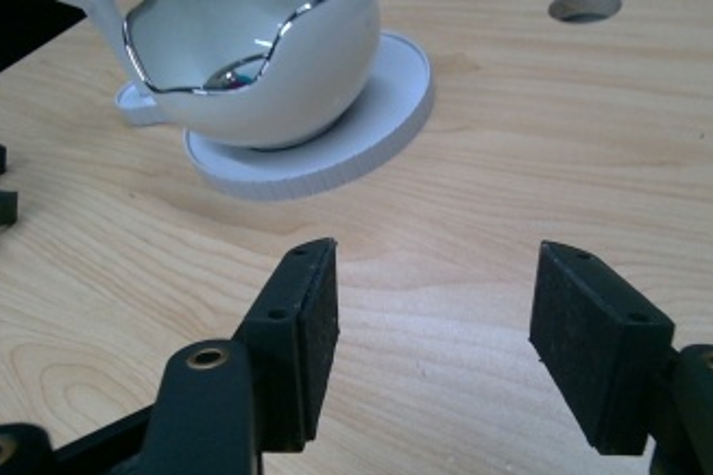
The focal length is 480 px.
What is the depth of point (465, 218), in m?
0.236
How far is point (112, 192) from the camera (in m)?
0.315
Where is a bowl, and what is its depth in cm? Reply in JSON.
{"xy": [278, 90], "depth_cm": 22.5}
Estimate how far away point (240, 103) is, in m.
0.226
